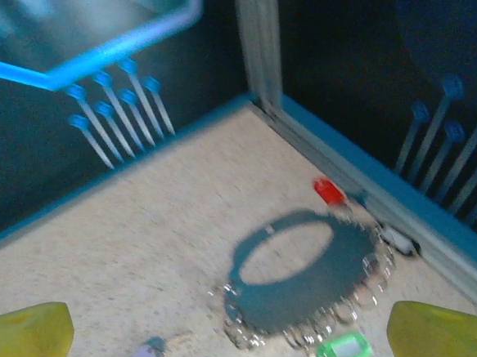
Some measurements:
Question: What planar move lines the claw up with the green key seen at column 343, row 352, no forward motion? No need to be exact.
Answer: 10 centimetres right, then 18 centimetres down

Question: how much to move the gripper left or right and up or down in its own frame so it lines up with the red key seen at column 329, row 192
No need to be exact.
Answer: 12 centimetres right, then 9 centimetres down

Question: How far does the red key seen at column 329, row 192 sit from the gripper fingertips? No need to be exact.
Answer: approximately 32 centimetres

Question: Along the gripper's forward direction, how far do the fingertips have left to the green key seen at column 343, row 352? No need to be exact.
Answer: approximately 13 centimetres

